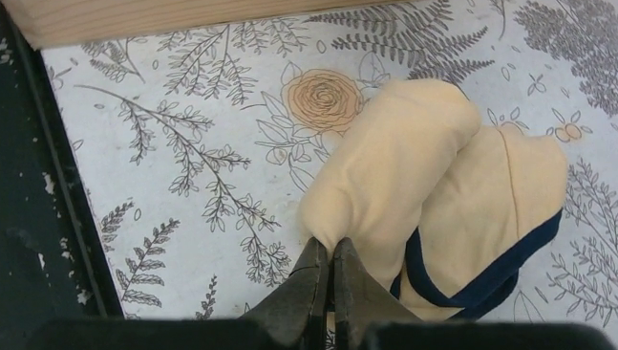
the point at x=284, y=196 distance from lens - 0.18 m
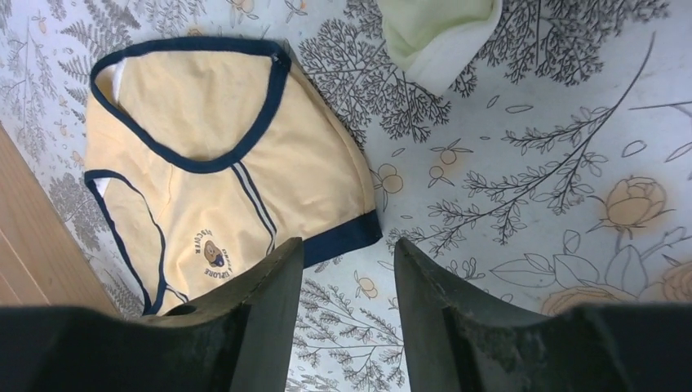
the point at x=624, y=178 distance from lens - 0.12 m
